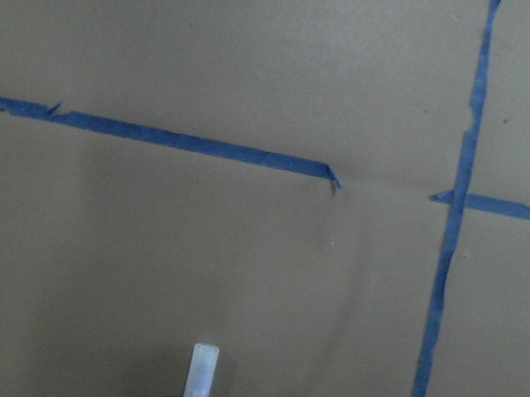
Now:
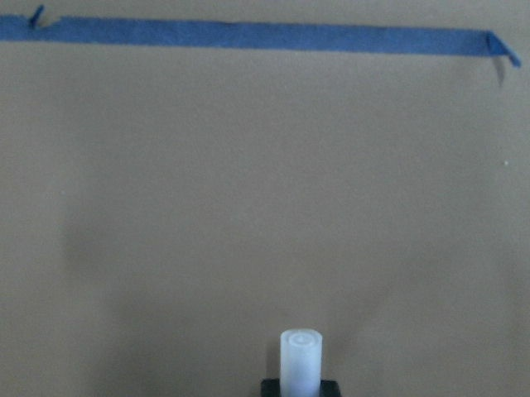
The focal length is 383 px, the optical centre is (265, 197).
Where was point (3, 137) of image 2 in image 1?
[15, 178]
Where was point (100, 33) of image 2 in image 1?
[93, 125]
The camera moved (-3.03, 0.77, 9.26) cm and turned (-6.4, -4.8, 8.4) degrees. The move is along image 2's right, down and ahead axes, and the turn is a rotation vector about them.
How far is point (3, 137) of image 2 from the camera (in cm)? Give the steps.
Same point in image 1: (15, 178)
Lens distortion: small
Without the rotation = (15, 178) rotated by (6.4, 4.8, -8.4) degrees = (54, 170)
Parallax in x = 54 - 3 = 51 px
Pixels from centre = 54 - 265 = -211 px
Depth = (focal length * move right - pixels from centre * move ahead) / parallax = (383 * (-3.03) - (-211) * 9.26) / 51 = (-1160.49 - (-1953.86)) / 51 = 793.37 / 51 = 15.6 cm
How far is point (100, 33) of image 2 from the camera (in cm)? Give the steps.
Same point in image 1: (93, 125)
Lens distortion: small
Without the rotation = (93, 125) rotated by (6.4, 4.8, -8.4) degrees = (115, 107)
Parallax in y = 107 - 33 = 74 px
Pixels from centre = 107 - 197 = -90 px
Depth = (focal length * move down - pixels from centre * move ahead) / parallax = (383 * 0.77 - (-90) * 9.26) / 74 = (294.91 - (-833.4)) / 74 = 1128.31 / 74 = 15.2 cm
